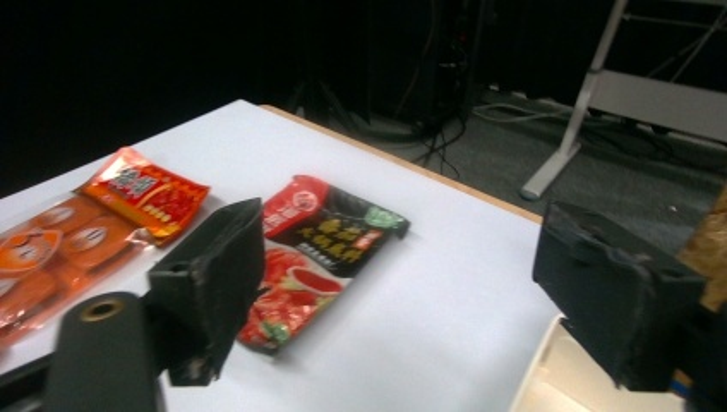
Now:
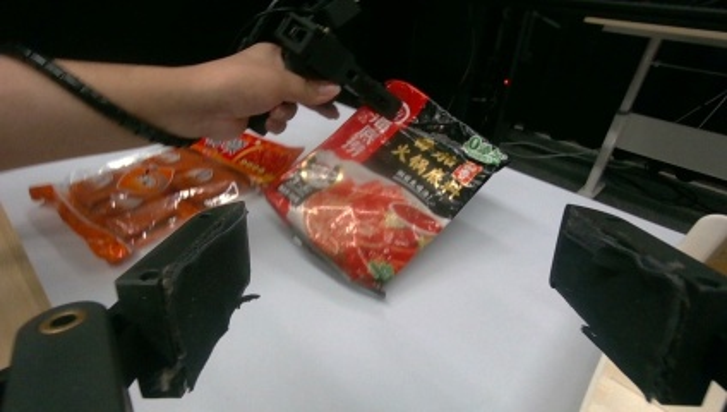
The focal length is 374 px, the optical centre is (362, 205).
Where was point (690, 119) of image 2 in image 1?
[664, 71]
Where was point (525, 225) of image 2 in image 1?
[449, 262]
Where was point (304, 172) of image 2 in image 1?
hidden
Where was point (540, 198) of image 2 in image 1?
[471, 221]
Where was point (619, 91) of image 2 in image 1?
[594, 44]
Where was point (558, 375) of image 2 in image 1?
out of view
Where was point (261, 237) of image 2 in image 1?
hidden
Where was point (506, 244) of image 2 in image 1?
[424, 292]
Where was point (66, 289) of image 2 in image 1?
out of view
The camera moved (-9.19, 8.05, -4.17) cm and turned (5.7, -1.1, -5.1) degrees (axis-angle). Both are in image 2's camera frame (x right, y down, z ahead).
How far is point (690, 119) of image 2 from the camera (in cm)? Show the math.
In image 1: (664, 71)
Lens distortion: small
Corrected for the turn = (664, 71) rotated by (-5.7, 1.1, 5.1) degrees = (677, 137)
Parallax in y = 137 - 119 = 18 px
Pixels from centre = 137 - 205 = -68 px
Depth = (focal length * move down - pixels from centre * move ahead) / parallax = (374 * 8.05 - (-68) * (-4.17)) / 18 = (3010.7 - 283.56) / 18 = 2727.14 / 18 = 151.5 cm
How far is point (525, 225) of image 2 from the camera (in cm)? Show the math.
In image 1: (449, 262)
Lens distortion: small
Corrected for the turn = (449, 262) rotated by (-5.7, 1.1, 5.1) degrees = (451, 309)
Parallax in y = 309 - 225 = 84 px
Pixels from centre = 309 - 205 = 104 px
Depth = (focal length * move down - pixels from centre * move ahead) / parallax = (374 * 8.05 - 104 * (-4.17)) / 84 = (3010.7 - (-433.68)) / 84 = 3444.38 / 84 = 41.0 cm
